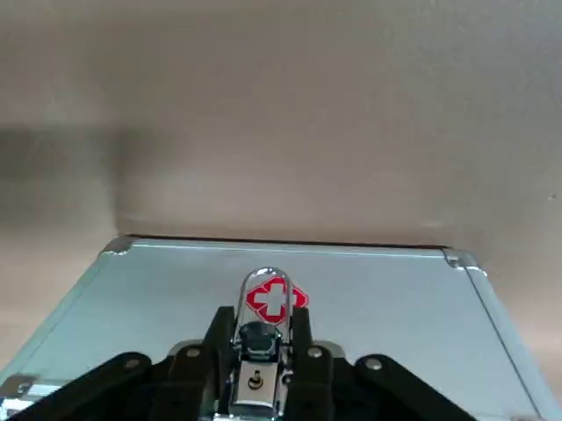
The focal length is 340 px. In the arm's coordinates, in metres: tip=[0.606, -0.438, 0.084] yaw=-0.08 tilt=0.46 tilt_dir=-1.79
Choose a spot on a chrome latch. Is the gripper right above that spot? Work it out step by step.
Chrome latch: pixel (255, 361)
Where the gripper would land: (264, 325)
Offset right in the image ≈ -0.001 m
Offset up in the image ≈ 0.000 m
Image right, in the arm's axes = (cos(yaw), sin(yaw)) = (cos(-0.08), sin(-0.08)) = (0.997, -0.080)
Image up, in the arm's axes = (-sin(yaw), cos(yaw)) = (0.080, 0.997)
Move = offset right × image right + offset up × image up = -0.001 × (0.997, -0.080) + 0.000 × (0.080, 0.997) = (-0.001, 0.000) m
Goal = tip + move = (0.606, -0.438) + (-0.001, 0.000) = (0.605, -0.438) m
Distance to move = √((-0.001)² + 0.000²) = 0.001 m
Lined up (within 0.02 m)? 0.001 < 0.02, so yes
